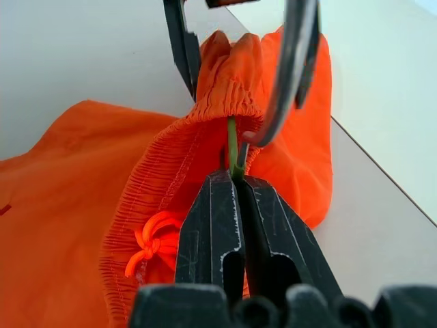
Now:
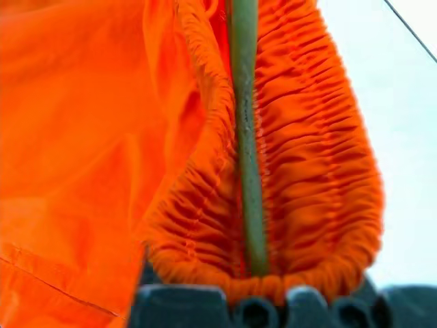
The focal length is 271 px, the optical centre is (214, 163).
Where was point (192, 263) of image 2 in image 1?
out of view
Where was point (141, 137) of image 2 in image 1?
hidden
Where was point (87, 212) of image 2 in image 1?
out of view
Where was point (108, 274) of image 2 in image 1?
out of view
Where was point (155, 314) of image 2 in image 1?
on the gripper
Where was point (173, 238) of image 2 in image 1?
out of view
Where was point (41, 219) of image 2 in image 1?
out of view
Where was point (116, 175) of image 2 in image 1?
out of view
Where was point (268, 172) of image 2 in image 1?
out of view
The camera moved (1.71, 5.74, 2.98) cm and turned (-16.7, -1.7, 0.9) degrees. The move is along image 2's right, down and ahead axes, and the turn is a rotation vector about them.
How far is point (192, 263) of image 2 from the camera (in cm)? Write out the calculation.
Same point in image 1: out of view, so can't triangulate
Depth ≈ 8.9 cm
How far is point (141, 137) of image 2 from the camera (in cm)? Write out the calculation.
Same point in image 1: hidden, so can't triangulate
Depth ≈ 20.4 cm
